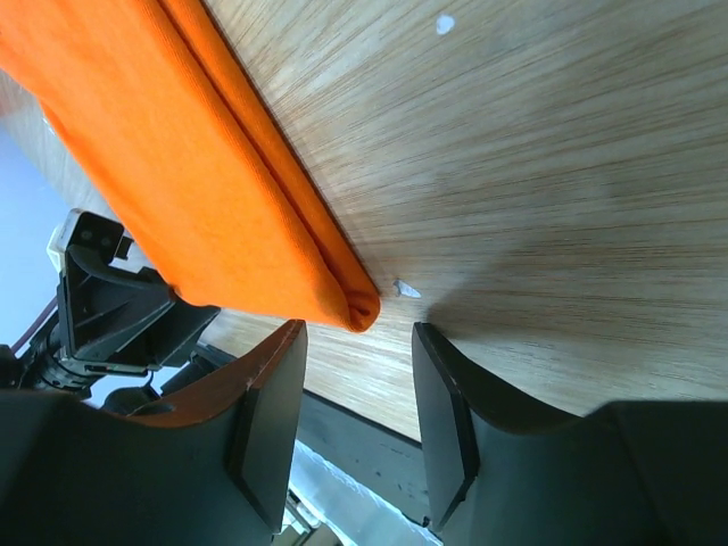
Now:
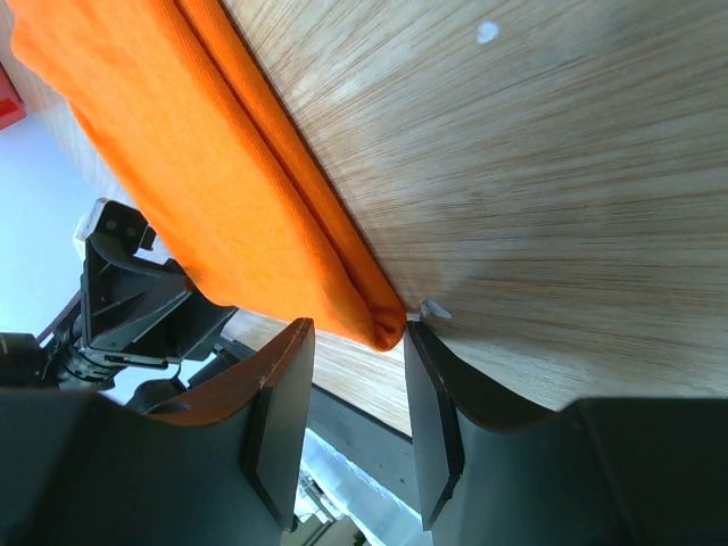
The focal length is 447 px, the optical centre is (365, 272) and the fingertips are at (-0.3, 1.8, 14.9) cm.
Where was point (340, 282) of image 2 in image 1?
[317, 268]
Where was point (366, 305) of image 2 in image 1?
[341, 289]
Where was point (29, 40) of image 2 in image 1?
[1, 39]
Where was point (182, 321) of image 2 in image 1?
[161, 329]
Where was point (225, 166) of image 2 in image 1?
[204, 159]
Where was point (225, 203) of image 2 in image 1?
[203, 197]
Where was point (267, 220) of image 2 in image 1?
[245, 211]
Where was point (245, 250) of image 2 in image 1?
[222, 244]
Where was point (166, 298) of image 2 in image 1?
[150, 308]
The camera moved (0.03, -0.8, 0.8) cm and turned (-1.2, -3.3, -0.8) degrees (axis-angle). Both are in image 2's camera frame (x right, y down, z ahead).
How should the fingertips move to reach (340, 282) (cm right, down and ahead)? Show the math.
Match in image 1: (317, 268)
Lens distortion: small
Corrected for the turn = (317, 268) rotated by (1.2, 3.3, 0.8) degrees = (343, 258)
Shift in y = 258 − 282 = -24 px
Pixels from centre = 258 − 272 = -14 px
Depth = (focal length × move down − pixels from centre × move ahead) / shift = (447 × (-0.8) − (-14) × 0.8) / (-24) = (-357.6 − (-11.2)) / (-24) = -346.4 / (-24) = 14.4 cm
Right of the camera = (x − centre x) × depth / focal length = (340 − 365) × 14.4 / 447 = -0.8 cm
Down from the camera = (y − centre y) × depth / focal length = (282 − 272) × 14.4 / 447 = 0.3 cm
Offset = (right, down, depth) − fingertips = (-0.8, 0.3, 14.4) − (-0.3, 1.8, 14.9) = (-0.5, -1.5, -0.5) cm
If I closed now, would that point be between the fingertips? maybe
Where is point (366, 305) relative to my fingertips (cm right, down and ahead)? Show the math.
Match in image 1: (341, 289)
Lens distortion: small
Corrected for the turn = (341, 289) rotated by (1.2, 3.3, 0.8) degrees = (367, 279)
Shift in y = 279 − 305 = -26 px
Pixels from centre = 279 − 272 = 7 px
Depth = (focal length × move down − pixels from centre × move ahead) / shift = (447 × (-0.8) − 7 × 0.8) / (-26) = (-357.6 − 5.6) / (-26) = -363.2 / (-26) = 14.0 cm
Right of the camera = (x − centre x) × depth / focal length = (366 − 365) × 14.0 / 447 = 0.0 cm
Down from the camera = (y − centre y) × depth / focal length = (305 − 272) × 14.0 / 447 = 1.0 cm
Offset = (right, down, depth) − fingertips = (0.0, 1.0, 14.0) − (-0.3, 1.8, 14.9) = (0.3, -0.8, -0.9) cm
If I closed now, would that point be between the fingertips? maybe
